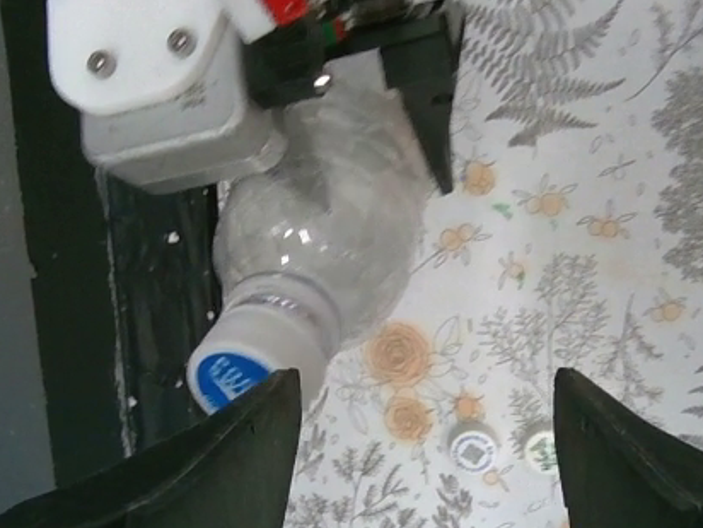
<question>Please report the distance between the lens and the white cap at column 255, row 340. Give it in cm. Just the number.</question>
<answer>15.6</answer>
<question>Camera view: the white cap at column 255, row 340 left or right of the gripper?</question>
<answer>left</answer>
